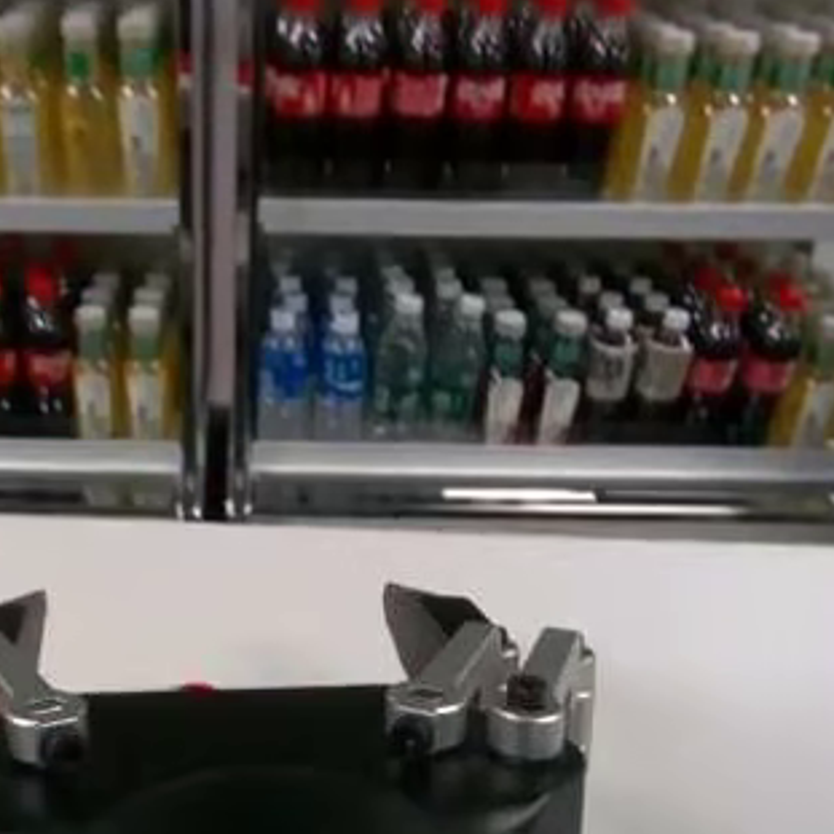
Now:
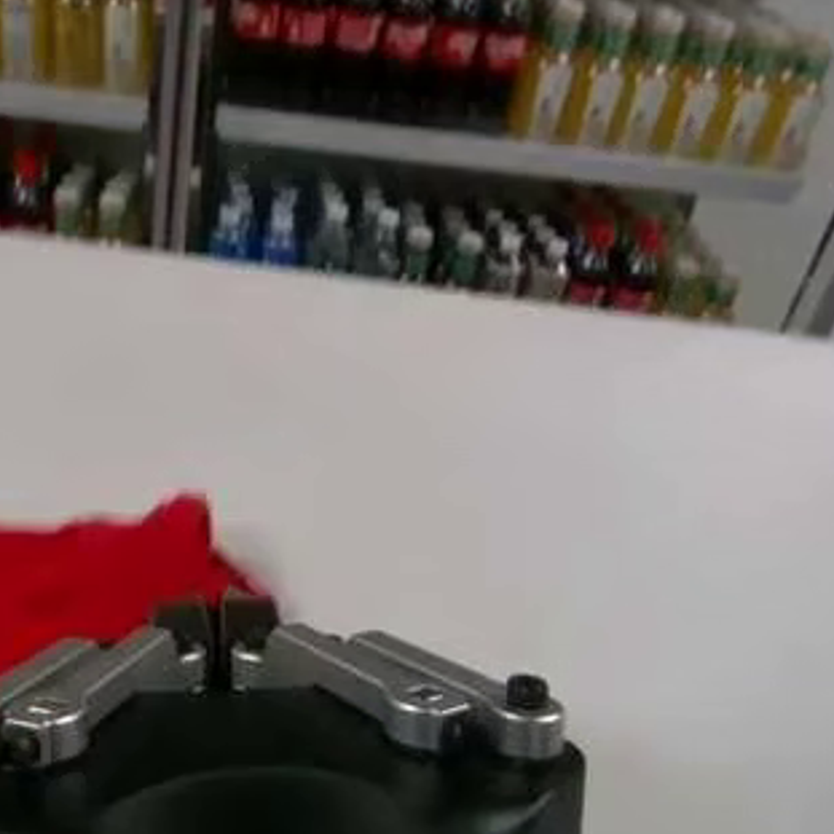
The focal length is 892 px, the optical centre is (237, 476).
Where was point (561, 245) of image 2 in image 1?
[680, 316]
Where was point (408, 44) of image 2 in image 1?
[483, 102]
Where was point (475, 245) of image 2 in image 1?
[577, 325]
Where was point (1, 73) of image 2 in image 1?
[4, 187]
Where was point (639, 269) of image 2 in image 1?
[778, 334]
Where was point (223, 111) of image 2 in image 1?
[266, 202]
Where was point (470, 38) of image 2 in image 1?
[557, 88]
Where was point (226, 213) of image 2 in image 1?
[278, 316]
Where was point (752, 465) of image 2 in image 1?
out of view
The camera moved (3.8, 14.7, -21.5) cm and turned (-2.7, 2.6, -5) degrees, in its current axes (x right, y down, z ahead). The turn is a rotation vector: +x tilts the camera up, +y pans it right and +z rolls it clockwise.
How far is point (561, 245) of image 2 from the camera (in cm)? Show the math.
In image 1: (680, 316)
Lens distortion: small
With the camera's turn undone = (680, 316) rotated by (2.7, -2.6, 5) degrees = (648, 313)
Parallax in x = 648 - 561 = 87 px
Pixels from centre = 648 - 237 = 411 px
Depth = (focal length × move right - pixels from centre × move ahead) / parallax = (892 × 3.8 - 411 × (-21.5)) / 87 = (3389.6 - (-8836.5)) / 87 = 12226.1 / 87 = 140.5 cm
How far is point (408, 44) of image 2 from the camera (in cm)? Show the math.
In image 1: (483, 102)
Lens distortion: small
With the camera's turn undone = (483, 102) rotated by (2.7, -2.6, 5) degrees = (478, 78)
Parallax in x = 478 - 408 = 70 px
Pixels from centre = 478 - 237 = 241 px
Depth = (focal length × move right - pixels from centre × move ahead) / parallax = (892 × 3.8 - 241 × (-21.5)) / 70 = (3389.6 - (-5181.5)) / 70 = 8571.1 / 70 = 122.4 cm
